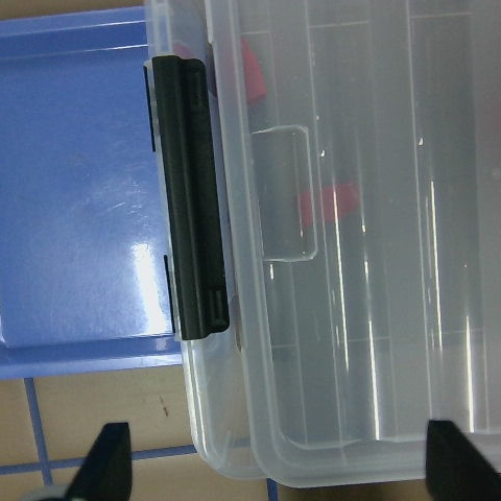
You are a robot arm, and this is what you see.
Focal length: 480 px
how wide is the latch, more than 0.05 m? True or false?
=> False
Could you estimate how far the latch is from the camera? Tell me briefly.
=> Estimated at 0.306 m.
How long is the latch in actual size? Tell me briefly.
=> My estimate is 0.179 m.
